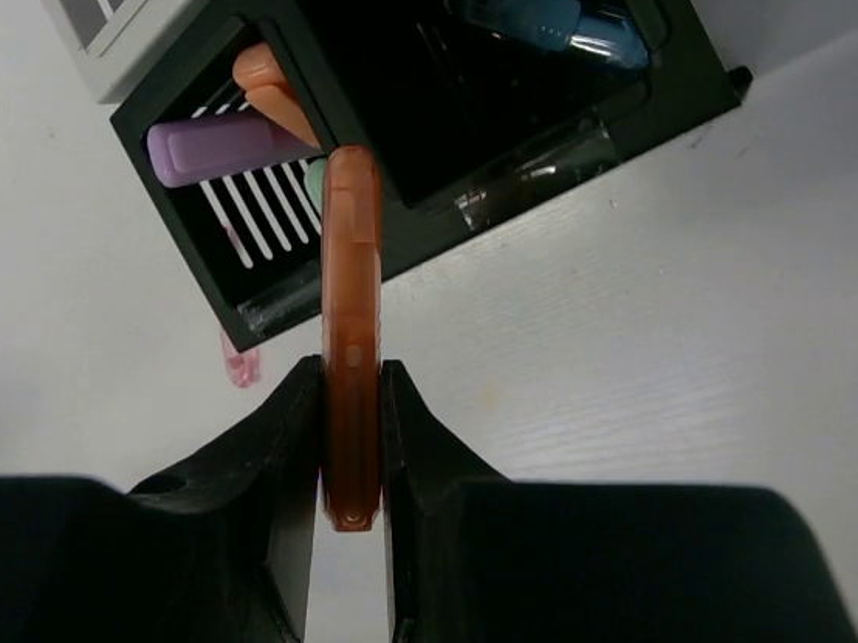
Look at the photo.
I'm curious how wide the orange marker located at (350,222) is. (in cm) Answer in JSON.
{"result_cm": 1}
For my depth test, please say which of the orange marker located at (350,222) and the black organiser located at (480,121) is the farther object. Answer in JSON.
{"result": "black organiser"}
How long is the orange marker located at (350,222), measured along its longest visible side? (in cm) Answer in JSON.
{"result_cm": 8}
